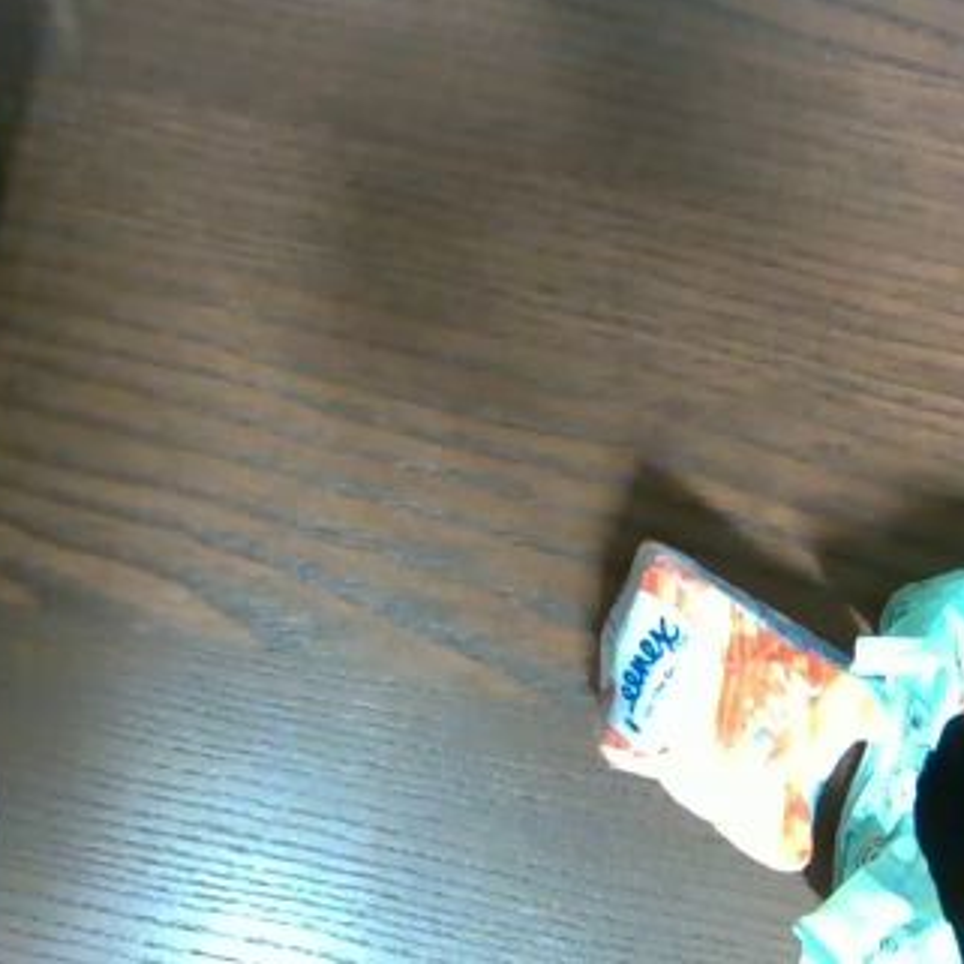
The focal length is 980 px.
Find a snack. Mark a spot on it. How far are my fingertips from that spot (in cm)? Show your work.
Where the fingertips would meet: at (440, 771), depth ≈ 9.5 cm
Snack: at (737, 704), depth ≈ 21.6 cm
Forward = object depth − fingertip depth = 21.6 − 9.5 = 12.1 cm
Right of the fingertips ≈ 6.4 cm
Down from the fingertips ≈ 2.8 cm
Total distance = √(forward² + right² + down²) = √(12.1² + 6.4² + 2.8²) = 14.0 cm
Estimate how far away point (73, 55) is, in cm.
27.1
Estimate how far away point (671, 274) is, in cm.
26.8
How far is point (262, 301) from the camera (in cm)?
26.5
